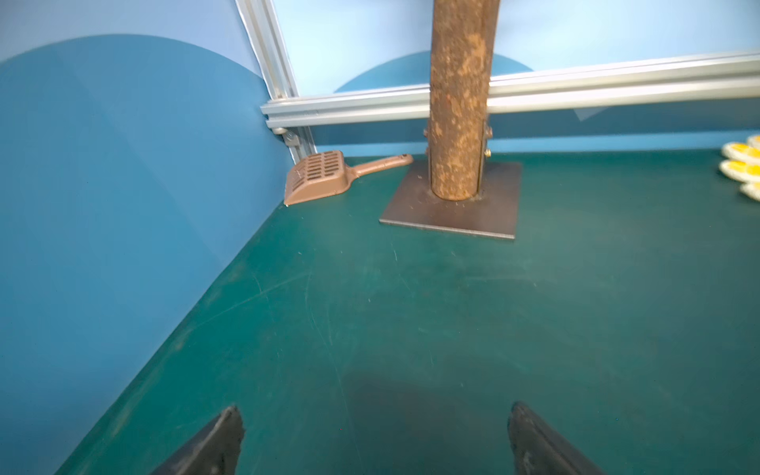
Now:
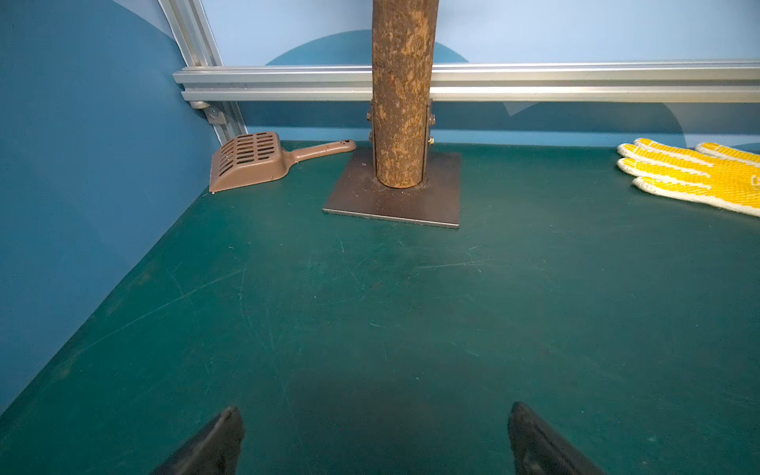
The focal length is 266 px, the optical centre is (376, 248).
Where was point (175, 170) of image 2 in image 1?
[259, 185]
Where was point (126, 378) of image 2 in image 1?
[219, 355]
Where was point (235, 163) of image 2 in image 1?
[306, 179]
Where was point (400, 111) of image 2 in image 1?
[456, 127]
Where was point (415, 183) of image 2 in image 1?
[469, 195]
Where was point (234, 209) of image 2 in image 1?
[303, 219]
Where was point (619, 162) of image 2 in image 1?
[722, 166]
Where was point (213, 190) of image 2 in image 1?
[287, 203]
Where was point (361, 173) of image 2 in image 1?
[417, 185]
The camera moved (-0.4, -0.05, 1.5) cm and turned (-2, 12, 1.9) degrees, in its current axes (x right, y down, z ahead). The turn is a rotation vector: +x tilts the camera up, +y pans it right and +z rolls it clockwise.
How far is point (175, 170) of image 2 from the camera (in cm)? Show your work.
Match in image 1: (259, 185)
Lens distortion: small
Corrected for the turn = (259, 185) rotated by (2, -12, -1.9) degrees = (180, 172)
Shift in x = 180 - 175 = 5 px, too small to triangulate
Depth ≈ 33.9 cm
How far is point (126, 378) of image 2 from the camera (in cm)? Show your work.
Match in image 1: (219, 355)
Lens distortion: small, but non-square pixels can throw off triangulation
Depth ≈ 18.1 cm
